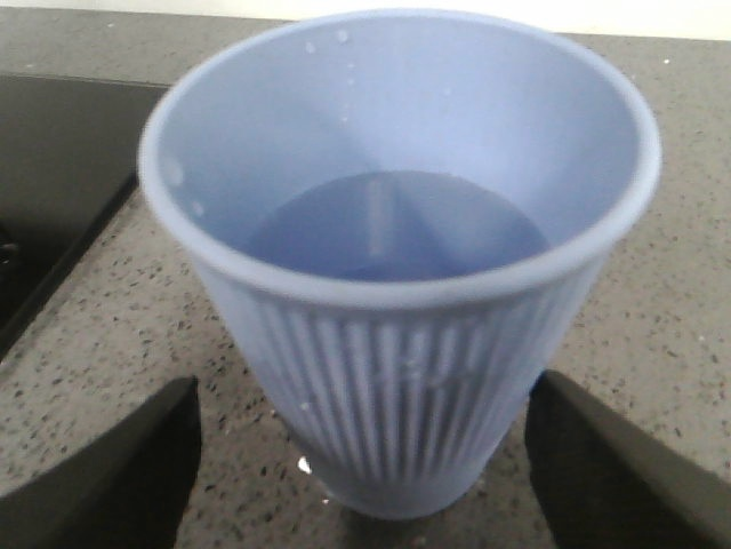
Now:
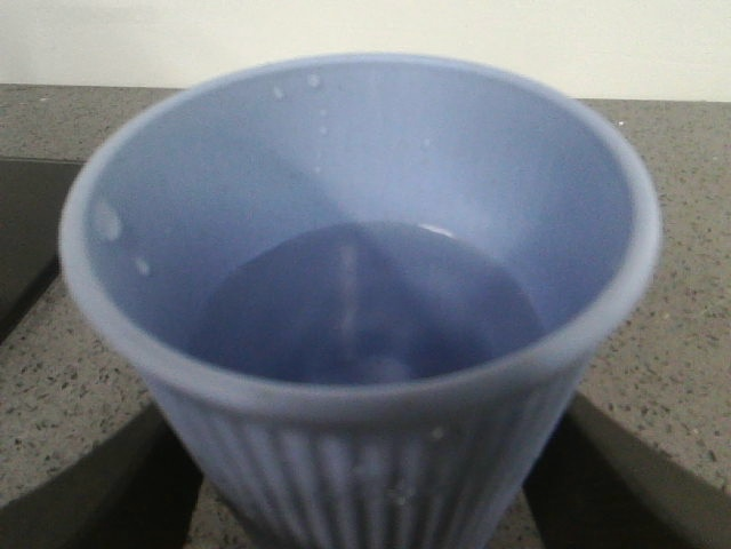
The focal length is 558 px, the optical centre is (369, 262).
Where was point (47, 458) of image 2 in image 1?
[141, 332]
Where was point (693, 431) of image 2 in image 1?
[700, 338]
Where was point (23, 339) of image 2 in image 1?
[113, 237]
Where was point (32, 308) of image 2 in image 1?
[118, 212]
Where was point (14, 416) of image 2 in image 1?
[111, 299]
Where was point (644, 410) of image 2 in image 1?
[657, 318]
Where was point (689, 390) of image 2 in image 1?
[701, 304]
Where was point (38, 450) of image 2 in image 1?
[133, 326]
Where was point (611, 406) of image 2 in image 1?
[628, 314]
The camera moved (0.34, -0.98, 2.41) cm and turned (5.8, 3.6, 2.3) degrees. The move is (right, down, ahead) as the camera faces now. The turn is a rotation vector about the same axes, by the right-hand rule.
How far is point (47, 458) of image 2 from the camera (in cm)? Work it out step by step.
Same point in image 1: (141, 332)
Lens distortion: small
Without the rotation = (141, 332) rotated by (-5.8, -3.6, -2.3) degrees = (98, 404)
Disparity in y = 404 - 458 = -54 px
Pixels from centre = 404 - 262 = 142 px
Depth = (focal length * move down - pixels from centre * move ahead) / disparity = (558 * (-0.98) - 142 * 2.41) / (-54) = (-546.84 - 342.22) / (-54) = -889.06 / (-54) = 16.5 cm
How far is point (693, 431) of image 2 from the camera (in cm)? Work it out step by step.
Same point in image 1: (700, 338)
Lens distortion: small
Without the rotation = (700, 338) rotated by (-5.8, -3.6, -2.3) degrees = (663, 380)
Disparity in y = 380 - 431 = -51 px
Pixels from centre = 380 - 262 = 118 px
Depth = (focal length * move down - pixels from centre * move ahead) / disparity = (558 * (-0.98) - 118 * 2.41) / (-51) = (-546.84 - 284.38) / (-51) = -831.22 / (-51) = 16.3 cm
